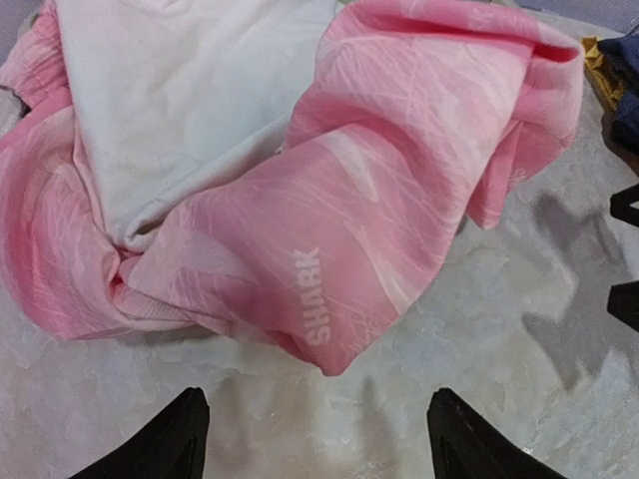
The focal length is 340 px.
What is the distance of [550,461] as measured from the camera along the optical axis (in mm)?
172

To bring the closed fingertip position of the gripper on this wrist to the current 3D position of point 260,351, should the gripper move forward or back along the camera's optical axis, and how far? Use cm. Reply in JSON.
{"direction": "forward", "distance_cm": 8.5}

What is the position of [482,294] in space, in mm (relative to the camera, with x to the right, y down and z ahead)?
(108, 39, 201)

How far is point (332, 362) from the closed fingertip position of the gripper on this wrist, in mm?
16

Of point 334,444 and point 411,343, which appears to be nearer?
point 334,444

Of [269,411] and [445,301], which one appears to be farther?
[445,301]

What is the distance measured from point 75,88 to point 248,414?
18.1cm

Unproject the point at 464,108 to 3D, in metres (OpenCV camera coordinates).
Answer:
(0.041, -0.035, 0.083)

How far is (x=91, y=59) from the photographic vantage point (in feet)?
0.356

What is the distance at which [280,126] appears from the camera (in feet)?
0.406

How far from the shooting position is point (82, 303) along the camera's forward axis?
9.3 centimetres

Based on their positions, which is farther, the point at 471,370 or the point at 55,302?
the point at 471,370

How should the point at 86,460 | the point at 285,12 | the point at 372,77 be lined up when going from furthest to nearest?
the point at 285,12
the point at 86,460
the point at 372,77

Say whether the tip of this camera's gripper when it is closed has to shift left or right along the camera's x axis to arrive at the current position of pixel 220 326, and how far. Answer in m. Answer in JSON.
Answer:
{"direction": "left", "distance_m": 0.031}

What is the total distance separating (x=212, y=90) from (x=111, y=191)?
10.8cm

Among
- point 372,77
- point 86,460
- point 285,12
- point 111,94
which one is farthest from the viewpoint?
point 285,12

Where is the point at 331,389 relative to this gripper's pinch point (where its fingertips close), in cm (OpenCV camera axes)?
(0.8, 3.4, 8.4)

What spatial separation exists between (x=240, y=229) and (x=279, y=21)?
0.666 ft

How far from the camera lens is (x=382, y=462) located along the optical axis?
0.546 feet

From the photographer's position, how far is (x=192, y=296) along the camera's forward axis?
0.091m

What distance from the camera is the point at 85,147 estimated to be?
0.366 ft

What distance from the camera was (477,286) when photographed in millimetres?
202

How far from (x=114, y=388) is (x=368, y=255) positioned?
17.2 centimetres

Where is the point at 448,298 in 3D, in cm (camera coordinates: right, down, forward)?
(8.2, 4.0, 19.8)

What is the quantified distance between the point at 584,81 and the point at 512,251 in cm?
27.0

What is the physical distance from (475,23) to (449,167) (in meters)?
0.054

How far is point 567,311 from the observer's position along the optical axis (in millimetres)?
204
